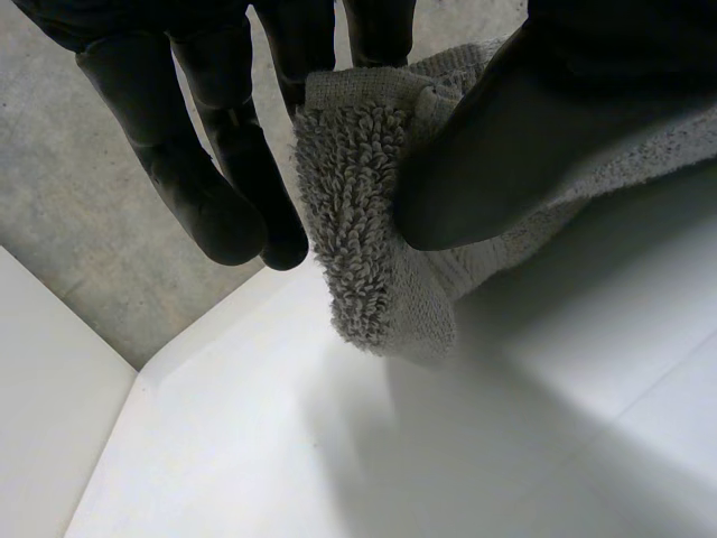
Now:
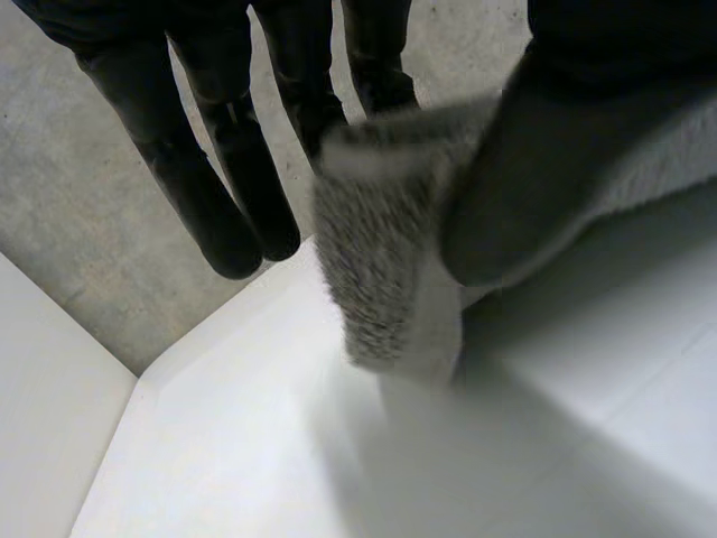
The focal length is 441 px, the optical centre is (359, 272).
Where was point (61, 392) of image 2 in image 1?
[59, 385]
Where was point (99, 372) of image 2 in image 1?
[98, 365]
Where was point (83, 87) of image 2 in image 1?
[83, 76]
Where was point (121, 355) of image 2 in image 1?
[121, 349]
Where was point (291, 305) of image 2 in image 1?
[294, 297]
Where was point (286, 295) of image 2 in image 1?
[288, 287]
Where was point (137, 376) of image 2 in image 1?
[137, 370]
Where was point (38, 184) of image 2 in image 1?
[37, 174]
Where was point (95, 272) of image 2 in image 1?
[95, 265]
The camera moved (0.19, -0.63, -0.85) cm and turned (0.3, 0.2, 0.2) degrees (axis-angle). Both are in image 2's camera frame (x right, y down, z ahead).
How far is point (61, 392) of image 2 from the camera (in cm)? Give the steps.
Same point in image 1: (59, 385)
Lens distortion: small
Corrected for the turn = (59, 385) rotated by (-0.3, -0.2, -0.2) degrees = (57, 389)
Shift in x = 57 - 61 = -4 px, too small to triangulate
Estimated depth ≈ 46.1 cm
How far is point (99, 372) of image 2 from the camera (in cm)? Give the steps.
Same point in image 1: (98, 365)
Lens distortion: small
Corrected for the turn = (98, 365) rotated by (-0.3, -0.2, -0.2) degrees = (96, 369)
Shift in x = 96 - 99 = -3 px, too small to triangulate
Estimated depth ≈ 54.8 cm
